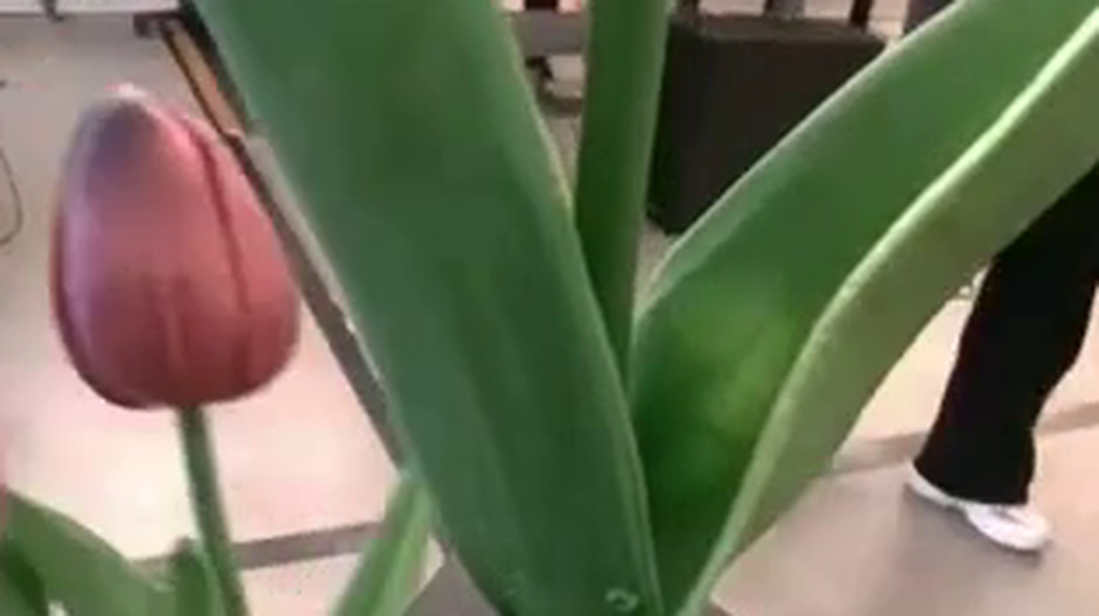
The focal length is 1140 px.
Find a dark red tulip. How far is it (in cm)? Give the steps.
Location: (173, 278)
Opposite edges: (108, 100), (209, 402)
Apparent size = √((209 - 108)² + (402 - 100)²) = 318 px
Physical size ≈ 4.5 cm
Depth = focal length · physical size / apparent size = 1140 · 4.5 / 318 = 16.1 cm
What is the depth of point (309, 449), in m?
2.224
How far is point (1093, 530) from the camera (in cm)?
223.9
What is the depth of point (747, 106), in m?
3.091
